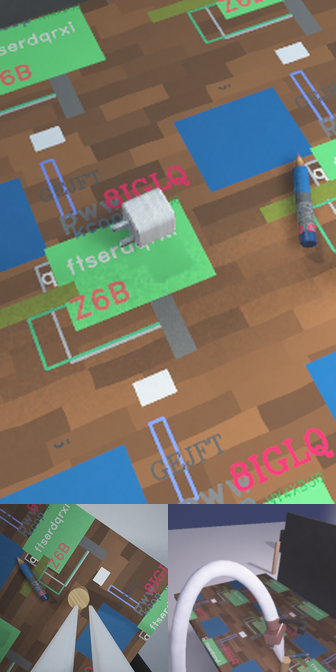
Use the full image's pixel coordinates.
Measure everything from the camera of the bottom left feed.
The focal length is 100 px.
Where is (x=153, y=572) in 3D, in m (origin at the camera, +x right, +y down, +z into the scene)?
(0.165, -0.037, 0.247)

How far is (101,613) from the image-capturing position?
0.255m

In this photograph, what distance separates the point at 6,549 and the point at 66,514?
0.543ft

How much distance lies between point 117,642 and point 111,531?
269 mm

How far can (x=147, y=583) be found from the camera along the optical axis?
0.249 m

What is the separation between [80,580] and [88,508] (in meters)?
0.862

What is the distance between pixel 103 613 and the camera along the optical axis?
25.5 cm

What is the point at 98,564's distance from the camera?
24.8cm

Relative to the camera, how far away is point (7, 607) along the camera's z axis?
258mm

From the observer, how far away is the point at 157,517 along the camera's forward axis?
836mm

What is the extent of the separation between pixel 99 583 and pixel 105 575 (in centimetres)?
2.3

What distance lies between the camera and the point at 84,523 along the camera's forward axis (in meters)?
0.243

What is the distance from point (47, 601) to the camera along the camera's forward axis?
0.255m

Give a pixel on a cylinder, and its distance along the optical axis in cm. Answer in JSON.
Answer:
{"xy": [79, 597], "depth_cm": 16.6}

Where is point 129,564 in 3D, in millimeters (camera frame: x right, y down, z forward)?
(109, -57, 247)

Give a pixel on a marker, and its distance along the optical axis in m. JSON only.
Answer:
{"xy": [32, 580], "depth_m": 0.235}
